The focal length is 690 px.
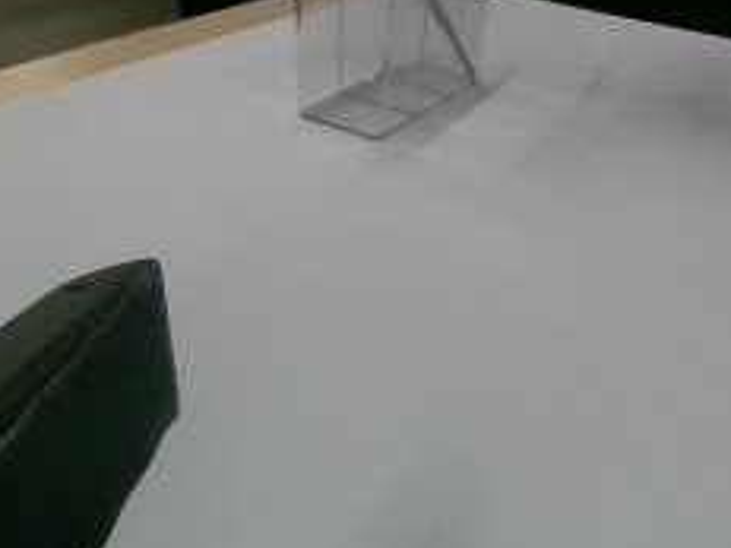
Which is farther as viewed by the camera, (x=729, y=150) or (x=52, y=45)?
(x=52, y=45)

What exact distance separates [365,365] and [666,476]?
4.02 inches

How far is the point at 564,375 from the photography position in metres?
0.24

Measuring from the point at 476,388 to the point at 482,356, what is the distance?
0.055 ft

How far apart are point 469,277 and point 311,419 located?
0.316ft

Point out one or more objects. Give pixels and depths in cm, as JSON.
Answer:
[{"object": "organiser", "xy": [390, 33], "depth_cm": 34.5}]

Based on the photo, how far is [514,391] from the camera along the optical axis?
230 mm

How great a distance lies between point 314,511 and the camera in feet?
0.63

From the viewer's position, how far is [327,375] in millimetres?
235

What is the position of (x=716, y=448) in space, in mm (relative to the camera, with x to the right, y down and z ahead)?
(112, 56, 210)

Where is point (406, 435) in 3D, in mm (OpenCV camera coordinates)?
(13, 50, 215)

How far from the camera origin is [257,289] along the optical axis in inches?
10.70

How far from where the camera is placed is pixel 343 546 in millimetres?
184

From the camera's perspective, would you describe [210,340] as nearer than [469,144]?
Yes

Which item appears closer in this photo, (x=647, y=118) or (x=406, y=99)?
(x=406, y=99)

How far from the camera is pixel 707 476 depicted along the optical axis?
0.20 metres

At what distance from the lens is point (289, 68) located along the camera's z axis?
0.47 meters

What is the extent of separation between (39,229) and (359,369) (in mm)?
157
